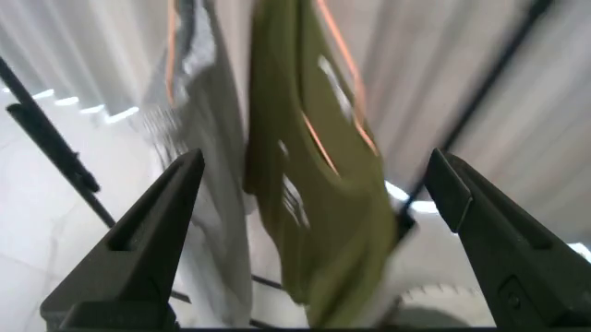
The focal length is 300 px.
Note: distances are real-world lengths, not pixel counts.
Compute the norm of the vector from the spot at pixel x=476, y=67 to the spot at pixel x=72, y=244. I get 158.4 centimeters.
quick q: the spot at pixel x=78, y=19 under 300 centimeters from the cam? yes
Please tell me the depth of the spot at pixel x=319, y=65 as seen from the camera. Around 30.5 centimeters.
Tell me the distance from the viewpoint to the spot at pixel x=72, y=244. It's 115.4 centimeters away.
How do the spot at pixel x=392, y=18 and the spot at pixel x=514, y=169 compare, which is closer to the camera? The spot at pixel x=392, y=18, by the look of it.
What depth would a depth sensor at the camera report for the spot at pixel x=519, y=127? 103.3 centimeters.
What's the depth to the spot at pixel x=476, y=67? The depth is 92.2 centimeters.
